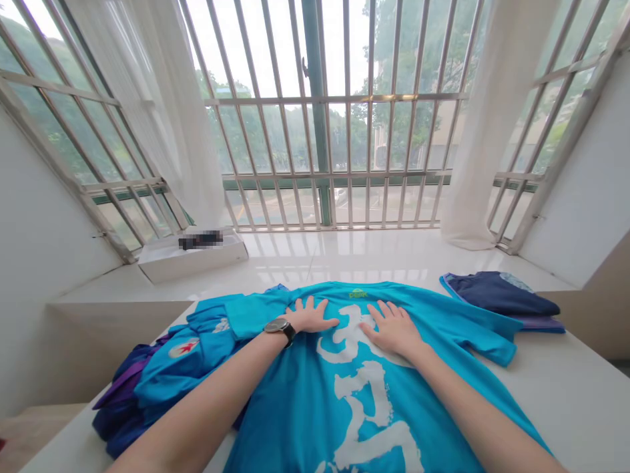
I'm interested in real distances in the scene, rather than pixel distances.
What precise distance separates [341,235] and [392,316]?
87.5 cm

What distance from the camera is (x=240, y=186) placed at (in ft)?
3.94

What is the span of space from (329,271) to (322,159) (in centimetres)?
98.3

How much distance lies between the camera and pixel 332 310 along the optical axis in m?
0.53

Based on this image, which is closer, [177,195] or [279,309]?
[279,309]

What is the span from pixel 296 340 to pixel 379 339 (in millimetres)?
171

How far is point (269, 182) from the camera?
1.19m

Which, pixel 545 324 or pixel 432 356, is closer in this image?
pixel 432 356

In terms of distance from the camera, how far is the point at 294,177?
1.15 metres

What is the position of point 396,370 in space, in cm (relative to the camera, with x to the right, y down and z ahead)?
(14.5, 31.4, 34.7)

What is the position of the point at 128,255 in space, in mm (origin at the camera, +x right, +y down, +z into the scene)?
(-860, 114, 1115)

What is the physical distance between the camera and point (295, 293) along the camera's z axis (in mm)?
601

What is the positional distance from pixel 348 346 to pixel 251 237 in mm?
1173

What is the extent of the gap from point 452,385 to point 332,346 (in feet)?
0.72

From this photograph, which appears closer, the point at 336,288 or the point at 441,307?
the point at 441,307

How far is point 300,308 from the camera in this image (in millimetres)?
528

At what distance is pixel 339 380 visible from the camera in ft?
1.17

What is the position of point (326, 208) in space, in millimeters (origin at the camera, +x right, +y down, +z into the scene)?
(77, -228, 1284)

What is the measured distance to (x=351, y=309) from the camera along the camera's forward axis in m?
0.53

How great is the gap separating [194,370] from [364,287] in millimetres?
412

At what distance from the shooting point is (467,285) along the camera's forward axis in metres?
0.50

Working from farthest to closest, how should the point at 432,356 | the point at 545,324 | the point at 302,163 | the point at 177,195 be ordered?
the point at 177,195 → the point at 302,163 → the point at 545,324 → the point at 432,356

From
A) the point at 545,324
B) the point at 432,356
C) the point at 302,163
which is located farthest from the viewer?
the point at 302,163
